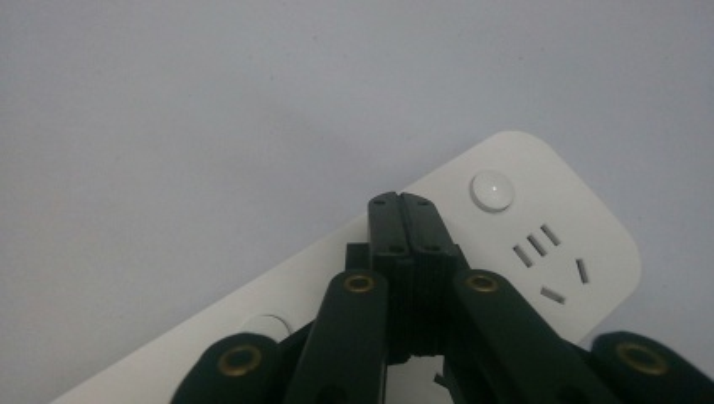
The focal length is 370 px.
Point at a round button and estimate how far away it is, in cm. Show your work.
Pixel: (492, 187)
Opposite edges: (476, 175), (507, 206)
Size in pixels = √((507 - 476)² + (206 - 175)²) = 44 px
Real size ≈ 1.4 cm
Distance = focal length × real size / size in pixels = 370 × 1.4 / 44 = 11.8 cm
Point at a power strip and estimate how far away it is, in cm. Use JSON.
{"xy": [536, 231], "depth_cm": 11.4}
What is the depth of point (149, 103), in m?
0.155
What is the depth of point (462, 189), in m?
0.119
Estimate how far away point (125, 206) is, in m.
0.137
